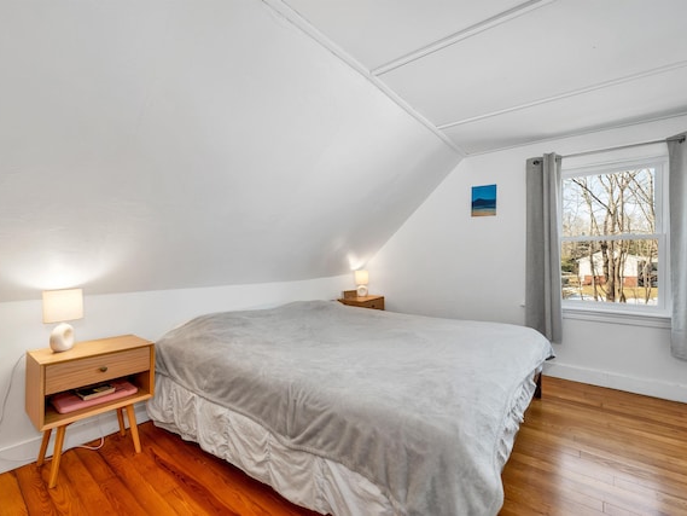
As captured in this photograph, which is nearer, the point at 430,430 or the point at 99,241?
the point at 430,430

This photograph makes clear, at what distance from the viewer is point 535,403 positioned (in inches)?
114

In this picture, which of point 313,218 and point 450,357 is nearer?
point 450,357

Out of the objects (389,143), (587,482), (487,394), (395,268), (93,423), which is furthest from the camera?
(395,268)

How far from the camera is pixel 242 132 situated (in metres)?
2.01

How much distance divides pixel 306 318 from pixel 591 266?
9.11 feet

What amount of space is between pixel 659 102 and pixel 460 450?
304cm

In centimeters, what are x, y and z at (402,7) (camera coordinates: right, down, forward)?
(26, -112, 159)

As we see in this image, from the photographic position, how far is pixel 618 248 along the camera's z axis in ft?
11.0

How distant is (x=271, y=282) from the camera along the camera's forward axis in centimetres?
353

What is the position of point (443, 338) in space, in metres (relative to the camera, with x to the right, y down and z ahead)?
(0.68, 0.55, 2.42)

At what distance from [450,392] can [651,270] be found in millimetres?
2847

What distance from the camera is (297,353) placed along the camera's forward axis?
2.13 metres

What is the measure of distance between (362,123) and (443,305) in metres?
2.42

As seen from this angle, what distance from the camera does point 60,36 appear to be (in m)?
1.24

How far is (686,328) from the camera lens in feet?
9.28

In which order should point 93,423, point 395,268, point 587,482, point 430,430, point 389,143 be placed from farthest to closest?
point 395,268 → point 389,143 → point 93,423 → point 587,482 → point 430,430

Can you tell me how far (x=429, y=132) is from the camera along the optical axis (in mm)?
3119

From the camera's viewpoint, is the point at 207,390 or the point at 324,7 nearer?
the point at 324,7

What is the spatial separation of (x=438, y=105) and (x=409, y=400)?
213cm

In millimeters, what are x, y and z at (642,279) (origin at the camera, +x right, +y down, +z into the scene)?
(2655, 194, 3245)

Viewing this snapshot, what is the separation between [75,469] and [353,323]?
203cm

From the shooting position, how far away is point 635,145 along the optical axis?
122 inches
